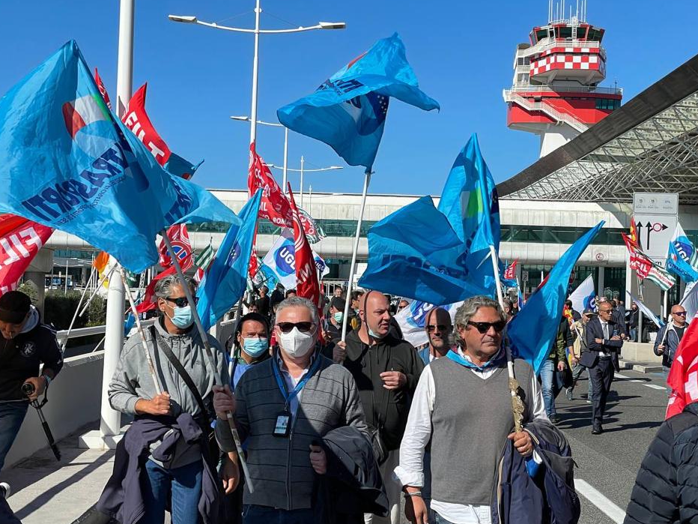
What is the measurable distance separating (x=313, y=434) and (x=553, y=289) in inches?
100

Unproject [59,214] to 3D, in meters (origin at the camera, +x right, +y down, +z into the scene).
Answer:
(-1.37, -0.23, 4.30)

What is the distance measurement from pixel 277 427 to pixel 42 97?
6.39ft

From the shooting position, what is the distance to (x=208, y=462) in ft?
16.3

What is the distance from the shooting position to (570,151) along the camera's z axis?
45939 millimetres

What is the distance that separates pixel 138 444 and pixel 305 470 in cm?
124

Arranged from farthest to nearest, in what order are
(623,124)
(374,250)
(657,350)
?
1. (623,124)
2. (657,350)
3. (374,250)

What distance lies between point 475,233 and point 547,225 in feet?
184

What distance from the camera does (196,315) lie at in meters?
4.59

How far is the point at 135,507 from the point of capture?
475cm

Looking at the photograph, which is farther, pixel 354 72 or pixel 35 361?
pixel 354 72

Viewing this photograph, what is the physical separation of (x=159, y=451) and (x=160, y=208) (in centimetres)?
126

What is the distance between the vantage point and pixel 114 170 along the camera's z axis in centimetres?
459

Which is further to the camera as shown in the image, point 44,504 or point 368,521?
point 44,504

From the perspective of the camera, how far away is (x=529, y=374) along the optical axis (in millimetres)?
4318

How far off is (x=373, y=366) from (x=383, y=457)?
1.82 ft

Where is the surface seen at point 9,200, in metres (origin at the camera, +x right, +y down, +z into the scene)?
(-1.53, -0.28, 4.11)

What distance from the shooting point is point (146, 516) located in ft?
16.0

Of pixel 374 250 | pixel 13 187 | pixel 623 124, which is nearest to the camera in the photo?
pixel 13 187

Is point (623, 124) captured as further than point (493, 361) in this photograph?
Yes

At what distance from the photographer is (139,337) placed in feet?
16.3

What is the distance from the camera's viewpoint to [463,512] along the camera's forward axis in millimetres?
4156

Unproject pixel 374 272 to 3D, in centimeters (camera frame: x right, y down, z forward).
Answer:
(19, 8, 683)
